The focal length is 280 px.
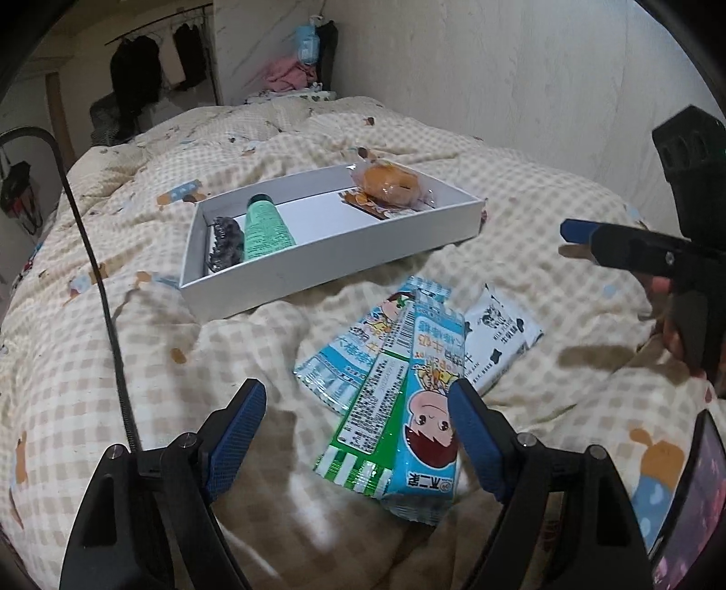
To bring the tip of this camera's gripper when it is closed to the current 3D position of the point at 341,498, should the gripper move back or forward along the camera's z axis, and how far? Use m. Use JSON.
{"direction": "back", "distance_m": 0.032}

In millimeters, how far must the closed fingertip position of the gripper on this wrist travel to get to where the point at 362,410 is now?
16

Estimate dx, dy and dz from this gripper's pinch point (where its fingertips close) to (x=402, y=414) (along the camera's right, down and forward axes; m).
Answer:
(0.024, 0.018, 0.003)

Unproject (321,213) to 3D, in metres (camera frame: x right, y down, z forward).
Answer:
(-0.039, -0.110, 0.304)

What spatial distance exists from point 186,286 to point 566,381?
0.251 m

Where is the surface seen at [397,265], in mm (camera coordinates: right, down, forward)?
(37, -39, 242)

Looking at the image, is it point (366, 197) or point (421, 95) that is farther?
point (421, 95)

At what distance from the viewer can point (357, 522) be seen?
0.089m

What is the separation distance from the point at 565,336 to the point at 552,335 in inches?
0.40

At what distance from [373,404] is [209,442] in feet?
0.283

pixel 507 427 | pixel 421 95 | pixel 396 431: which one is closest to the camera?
pixel 507 427

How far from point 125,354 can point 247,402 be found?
0.078 metres

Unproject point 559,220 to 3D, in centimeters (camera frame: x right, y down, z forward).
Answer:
(17.7, -7.7, 18.5)

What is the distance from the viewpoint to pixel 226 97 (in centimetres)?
142.2

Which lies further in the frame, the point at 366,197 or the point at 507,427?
the point at 366,197

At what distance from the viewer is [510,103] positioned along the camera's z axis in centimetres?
49.6

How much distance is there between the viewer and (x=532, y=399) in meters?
0.140

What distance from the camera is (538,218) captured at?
199 millimetres

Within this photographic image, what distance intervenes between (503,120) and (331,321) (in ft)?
2.465

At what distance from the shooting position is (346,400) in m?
0.151

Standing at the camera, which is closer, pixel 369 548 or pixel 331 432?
pixel 369 548

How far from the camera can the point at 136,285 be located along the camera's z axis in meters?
0.160

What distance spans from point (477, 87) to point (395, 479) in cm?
91.4

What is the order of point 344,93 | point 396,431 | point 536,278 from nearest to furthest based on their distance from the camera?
1. point 396,431
2. point 536,278
3. point 344,93

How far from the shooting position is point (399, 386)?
0.472 feet

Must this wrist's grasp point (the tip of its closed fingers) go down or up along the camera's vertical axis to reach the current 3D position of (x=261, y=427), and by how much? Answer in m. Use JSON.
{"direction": "down", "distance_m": 0.020}

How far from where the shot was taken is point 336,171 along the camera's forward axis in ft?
1.106
